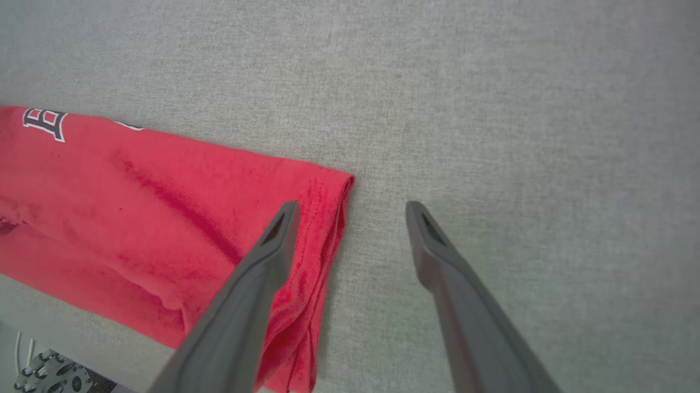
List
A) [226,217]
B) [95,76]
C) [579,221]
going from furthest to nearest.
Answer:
[95,76] > [226,217] > [579,221]

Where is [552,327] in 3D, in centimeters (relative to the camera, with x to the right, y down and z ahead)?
(9.8, 6.5, 12.4)

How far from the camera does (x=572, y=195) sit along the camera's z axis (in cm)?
12.8

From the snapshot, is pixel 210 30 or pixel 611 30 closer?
pixel 611 30

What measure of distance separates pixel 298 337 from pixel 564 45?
0.214 metres

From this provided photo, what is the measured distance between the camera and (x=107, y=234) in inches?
7.05

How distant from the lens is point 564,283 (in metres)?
0.125

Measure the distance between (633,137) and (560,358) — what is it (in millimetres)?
114

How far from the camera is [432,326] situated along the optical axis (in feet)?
0.447

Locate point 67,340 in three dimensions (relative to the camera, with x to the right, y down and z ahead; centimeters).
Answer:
(-21.8, 11.5, 19.4)

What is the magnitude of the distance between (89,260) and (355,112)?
21.8 centimetres

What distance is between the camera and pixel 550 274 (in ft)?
0.415

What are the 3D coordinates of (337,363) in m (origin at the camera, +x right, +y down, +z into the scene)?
(-0.006, 0.093, 0.145)

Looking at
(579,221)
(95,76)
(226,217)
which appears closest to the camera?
(579,221)

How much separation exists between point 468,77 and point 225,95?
0.500 feet

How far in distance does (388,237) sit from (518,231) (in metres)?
0.064

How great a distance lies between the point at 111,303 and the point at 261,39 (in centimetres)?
20.7

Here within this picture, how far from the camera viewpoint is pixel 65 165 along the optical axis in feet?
0.639

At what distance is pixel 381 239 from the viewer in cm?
14.6

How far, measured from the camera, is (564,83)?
137 millimetres

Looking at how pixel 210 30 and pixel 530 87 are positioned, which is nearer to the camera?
pixel 530 87

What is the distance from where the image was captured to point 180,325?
161mm

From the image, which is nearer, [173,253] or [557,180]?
[557,180]
